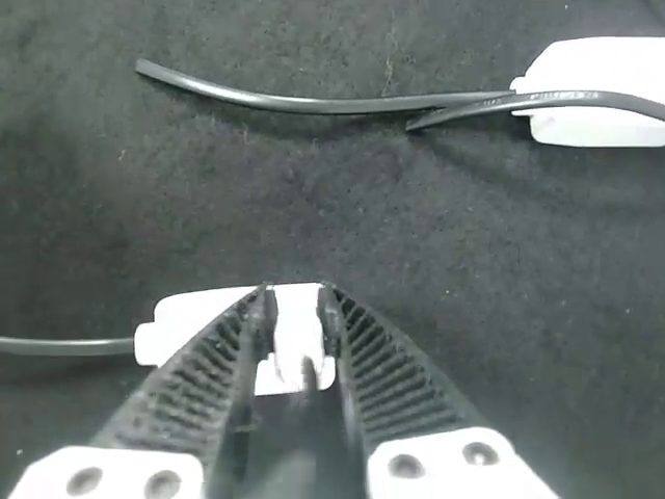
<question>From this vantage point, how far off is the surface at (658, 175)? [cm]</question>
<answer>15.9</answer>
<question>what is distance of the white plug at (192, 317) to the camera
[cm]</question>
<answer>13.2</answer>
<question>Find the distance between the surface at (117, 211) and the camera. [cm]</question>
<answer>15.3</answer>
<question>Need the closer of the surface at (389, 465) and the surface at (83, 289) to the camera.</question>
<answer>surface at (389, 465)</answer>
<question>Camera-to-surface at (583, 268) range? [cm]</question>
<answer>15.4</answer>
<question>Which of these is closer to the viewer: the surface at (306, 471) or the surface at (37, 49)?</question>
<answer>surface at (306, 471)</answer>
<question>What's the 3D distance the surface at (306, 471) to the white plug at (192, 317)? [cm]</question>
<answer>5.6</answer>
